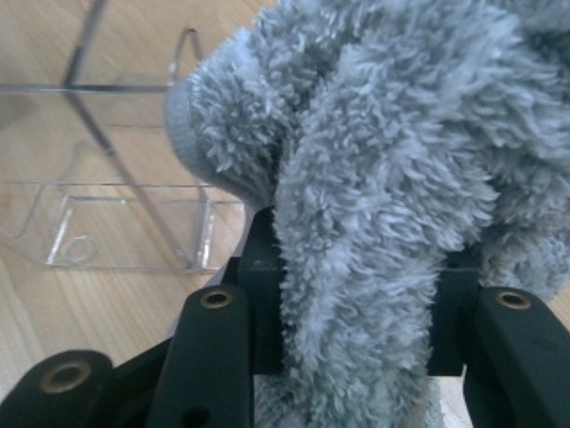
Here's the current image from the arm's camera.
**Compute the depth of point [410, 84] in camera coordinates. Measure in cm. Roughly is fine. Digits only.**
6

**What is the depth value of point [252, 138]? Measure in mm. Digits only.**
80

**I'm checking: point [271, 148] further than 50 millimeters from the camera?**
yes

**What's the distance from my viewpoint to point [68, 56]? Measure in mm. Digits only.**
289

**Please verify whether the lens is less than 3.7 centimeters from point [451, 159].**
no

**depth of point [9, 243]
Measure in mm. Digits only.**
213

